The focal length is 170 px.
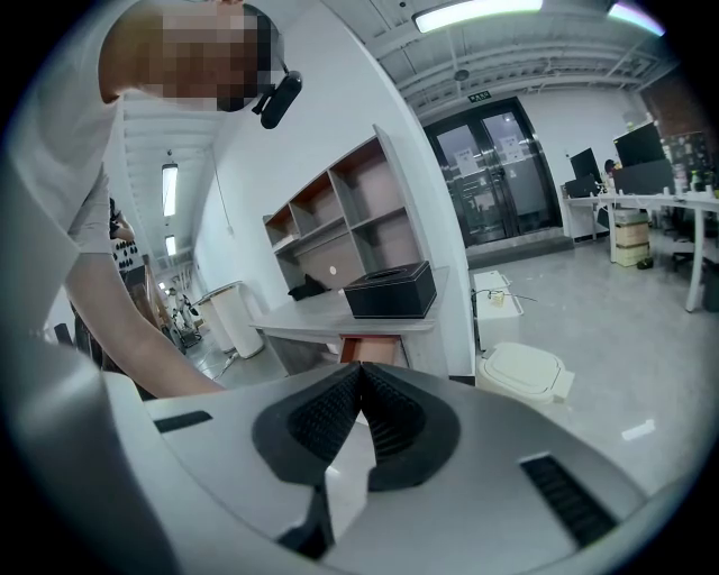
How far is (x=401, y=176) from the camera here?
0.58 meters

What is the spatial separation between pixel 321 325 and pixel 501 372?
62.3 centimetres

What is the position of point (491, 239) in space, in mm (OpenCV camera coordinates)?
(2379, -719, 2664)

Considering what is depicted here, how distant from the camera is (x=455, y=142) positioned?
7.790 ft

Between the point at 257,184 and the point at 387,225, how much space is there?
116.4 centimetres

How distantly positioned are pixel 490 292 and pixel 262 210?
1931mm

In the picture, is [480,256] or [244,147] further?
[480,256]

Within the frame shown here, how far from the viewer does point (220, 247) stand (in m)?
2.04

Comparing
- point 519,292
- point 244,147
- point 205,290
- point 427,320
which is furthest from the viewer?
point 205,290

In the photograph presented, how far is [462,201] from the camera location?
271.9 cm

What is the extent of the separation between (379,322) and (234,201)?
6.419 feet

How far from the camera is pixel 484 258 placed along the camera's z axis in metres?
2.65

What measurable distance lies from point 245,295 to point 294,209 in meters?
1.79

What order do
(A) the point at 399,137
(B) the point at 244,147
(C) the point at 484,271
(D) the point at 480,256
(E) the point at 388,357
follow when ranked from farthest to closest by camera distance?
(D) the point at 480,256 → (C) the point at 484,271 → (B) the point at 244,147 → (A) the point at 399,137 → (E) the point at 388,357

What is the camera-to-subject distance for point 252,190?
1211 mm

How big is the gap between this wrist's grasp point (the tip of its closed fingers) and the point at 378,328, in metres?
0.29

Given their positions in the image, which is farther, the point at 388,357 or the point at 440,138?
the point at 440,138

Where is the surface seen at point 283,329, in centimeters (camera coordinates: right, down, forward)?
(-31.7, 20.5, 62.8)

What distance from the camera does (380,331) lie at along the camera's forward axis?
0.37 metres

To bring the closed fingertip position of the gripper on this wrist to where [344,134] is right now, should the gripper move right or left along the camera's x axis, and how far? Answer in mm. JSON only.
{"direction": "left", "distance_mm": 85}

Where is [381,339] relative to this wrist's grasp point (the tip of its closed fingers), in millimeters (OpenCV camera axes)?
(63, 131, 385)

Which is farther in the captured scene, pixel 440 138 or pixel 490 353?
pixel 440 138

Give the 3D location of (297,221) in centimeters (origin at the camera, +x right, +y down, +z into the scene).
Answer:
(-35.7, -30.9, 86.3)

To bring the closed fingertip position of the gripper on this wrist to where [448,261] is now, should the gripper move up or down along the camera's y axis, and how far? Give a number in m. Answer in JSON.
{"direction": "up", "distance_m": 0.127}

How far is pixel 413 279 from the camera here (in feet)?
1.11

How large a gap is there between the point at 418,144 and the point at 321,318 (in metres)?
0.80

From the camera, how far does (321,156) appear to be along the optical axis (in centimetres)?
79.5
